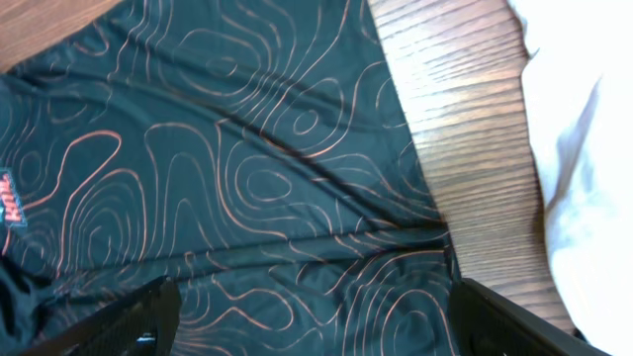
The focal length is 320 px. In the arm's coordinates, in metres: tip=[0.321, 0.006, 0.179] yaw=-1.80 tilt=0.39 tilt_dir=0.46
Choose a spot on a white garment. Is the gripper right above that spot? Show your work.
White garment: pixel (579, 31)
Going straight down, the gripper lands at: (370, 190)
Offset right in the image ≈ 0.137 m
Offset up in the image ≈ 0.118 m
Image right, in the arm's axes = (cos(yaw), sin(yaw)) = (cos(-1.80), sin(-1.80)) = (-0.227, -0.974)
Image up, in the arm's axes = (-sin(yaw), cos(yaw)) = (0.974, -0.227)
Move = offset right · image right + offset up · image up = 0.137 · (-0.227, -0.974) + 0.118 · (0.974, -0.227) = (0.084, -0.160) m
Target = tip + move = (0.321, 0.006) + (0.084, -0.160) = (0.405, -0.154) m
Distance to move = √(0.084² + (-0.160)²) = 0.181 m
Lined up (within 0.02 m)? 0.181 ≥ 0.02, so no
